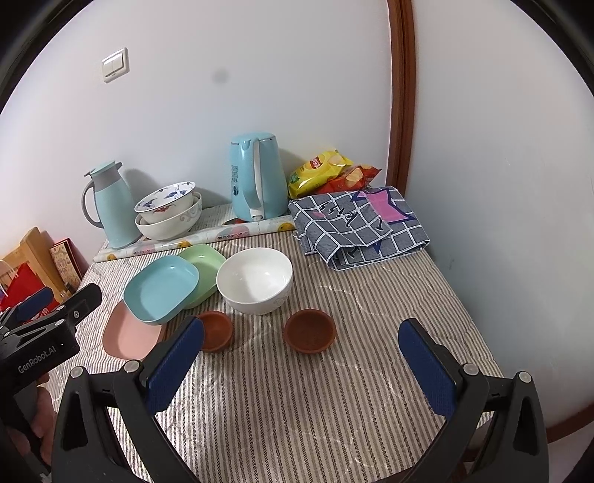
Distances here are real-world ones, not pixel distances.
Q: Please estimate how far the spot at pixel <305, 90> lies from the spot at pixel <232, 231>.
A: roughly 16.7 inches
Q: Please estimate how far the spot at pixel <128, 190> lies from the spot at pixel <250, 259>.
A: roughly 18.1 inches
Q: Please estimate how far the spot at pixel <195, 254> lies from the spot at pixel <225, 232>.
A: roughly 3.4 inches
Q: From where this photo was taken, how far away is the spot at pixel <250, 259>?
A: Close to 15.6 inches.
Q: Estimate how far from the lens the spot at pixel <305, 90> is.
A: Its depth is about 19.8 inches.
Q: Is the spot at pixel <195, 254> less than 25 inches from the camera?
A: yes
